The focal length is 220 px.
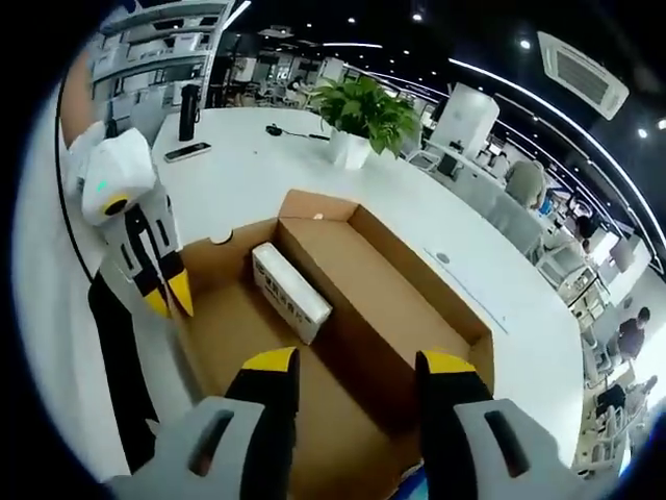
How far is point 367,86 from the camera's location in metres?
0.517

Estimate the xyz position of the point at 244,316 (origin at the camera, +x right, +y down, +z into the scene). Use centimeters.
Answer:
(-13.2, 7.7, 24.7)

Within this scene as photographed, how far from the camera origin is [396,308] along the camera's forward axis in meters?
0.250

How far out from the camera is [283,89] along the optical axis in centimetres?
417.4

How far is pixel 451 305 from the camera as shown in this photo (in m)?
0.294

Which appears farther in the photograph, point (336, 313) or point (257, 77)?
point (257, 77)

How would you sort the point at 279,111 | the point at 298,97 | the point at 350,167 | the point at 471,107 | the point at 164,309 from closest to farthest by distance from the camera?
the point at 164,309 → the point at 350,167 → the point at 279,111 → the point at 471,107 → the point at 298,97

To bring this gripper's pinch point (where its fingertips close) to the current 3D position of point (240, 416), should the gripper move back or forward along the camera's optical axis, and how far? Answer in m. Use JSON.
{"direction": "back", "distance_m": 0.077}

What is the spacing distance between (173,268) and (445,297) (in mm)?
344

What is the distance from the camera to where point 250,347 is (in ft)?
0.730

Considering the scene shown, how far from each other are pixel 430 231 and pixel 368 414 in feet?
1.608

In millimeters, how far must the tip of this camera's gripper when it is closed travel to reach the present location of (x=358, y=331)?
83

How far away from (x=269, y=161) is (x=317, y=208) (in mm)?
399

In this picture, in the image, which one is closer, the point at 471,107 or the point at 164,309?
the point at 164,309

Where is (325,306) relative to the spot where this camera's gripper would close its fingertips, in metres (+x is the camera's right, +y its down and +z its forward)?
(-0.036, -0.002, 0.095)

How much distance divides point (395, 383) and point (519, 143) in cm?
660.3

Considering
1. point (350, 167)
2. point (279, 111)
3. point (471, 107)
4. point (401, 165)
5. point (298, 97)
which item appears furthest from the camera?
point (298, 97)

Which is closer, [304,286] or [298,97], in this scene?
[304,286]

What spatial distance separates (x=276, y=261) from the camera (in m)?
0.245

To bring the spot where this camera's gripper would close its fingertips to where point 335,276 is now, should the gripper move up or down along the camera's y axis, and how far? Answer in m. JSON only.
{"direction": "up", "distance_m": 0.033}

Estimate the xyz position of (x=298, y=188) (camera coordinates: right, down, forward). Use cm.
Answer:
(-12.6, -16.7, 51.8)

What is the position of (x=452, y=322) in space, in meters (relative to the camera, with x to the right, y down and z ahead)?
(0.154, 0.100, 0.292)

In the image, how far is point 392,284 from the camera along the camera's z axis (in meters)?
0.292

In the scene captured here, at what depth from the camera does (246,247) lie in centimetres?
24.9

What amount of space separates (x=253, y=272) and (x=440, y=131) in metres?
5.711

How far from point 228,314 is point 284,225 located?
134mm

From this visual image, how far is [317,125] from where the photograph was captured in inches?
44.84
